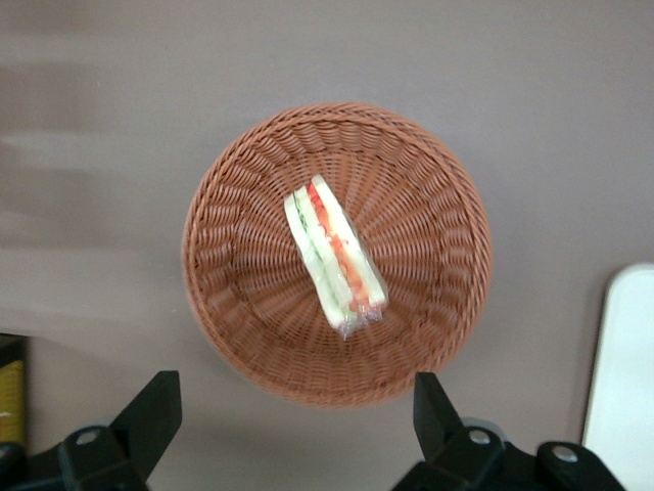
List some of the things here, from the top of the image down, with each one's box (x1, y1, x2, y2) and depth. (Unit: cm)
- brown wicker basket: [182, 103, 492, 406], 40.5 cm
- wrapped sandwich: [284, 176, 387, 338], 30.9 cm
- white rectangular tray: [583, 264, 654, 491], 44.0 cm

